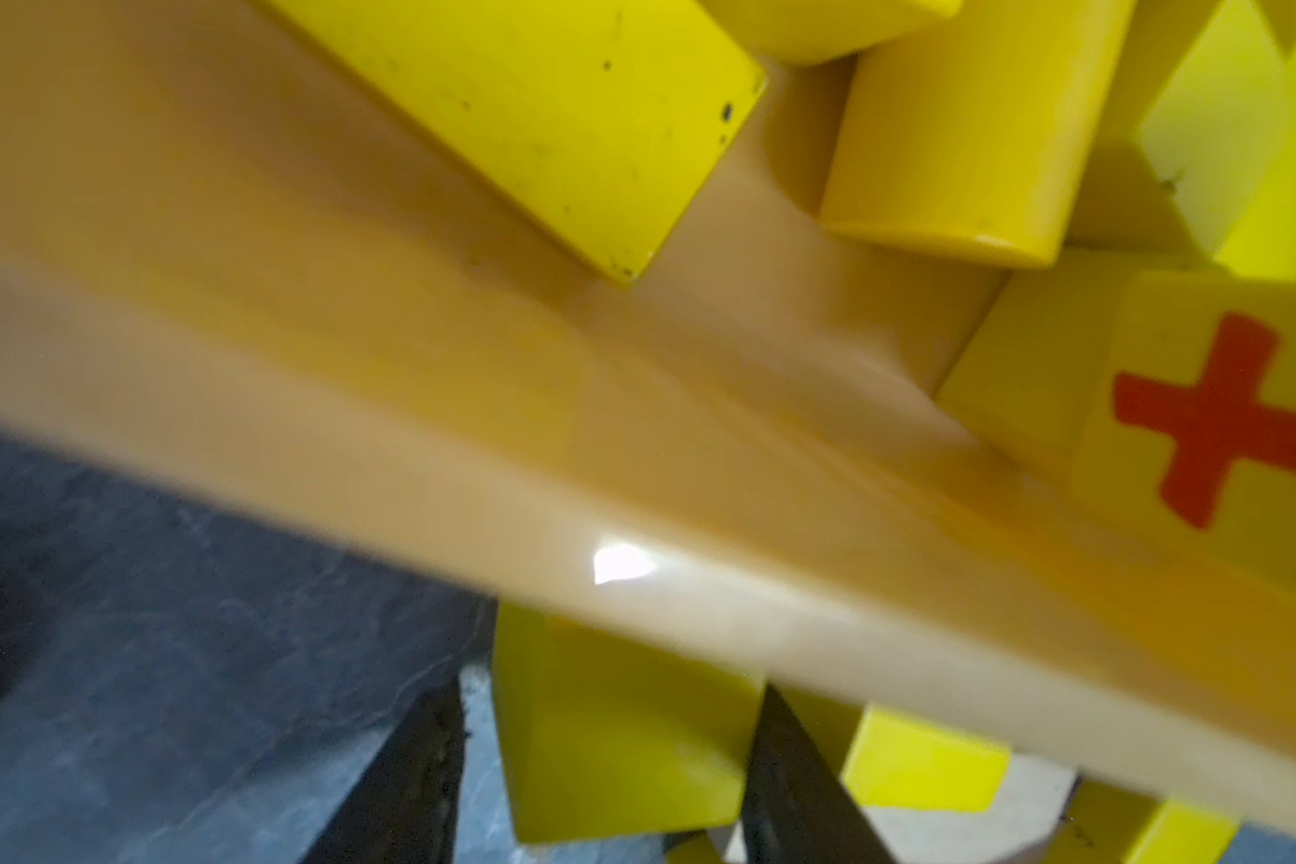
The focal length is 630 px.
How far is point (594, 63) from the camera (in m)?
0.071
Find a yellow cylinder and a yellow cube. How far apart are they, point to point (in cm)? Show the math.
Yellow cylinder: pixel (971, 114), depth ≈ 7.3 cm
Yellow cube: pixel (1275, 440), depth ≈ 6.3 cm
Difference across the image ≈ 4.2 cm
Depth difference = 7.3 - 6.3 = 1.0 cm
Distance = √(difference across the image² + depth difference²) = √(4.2² + 1.0²) = 4.3 cm
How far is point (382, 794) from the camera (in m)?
0.071
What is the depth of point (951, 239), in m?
0.075
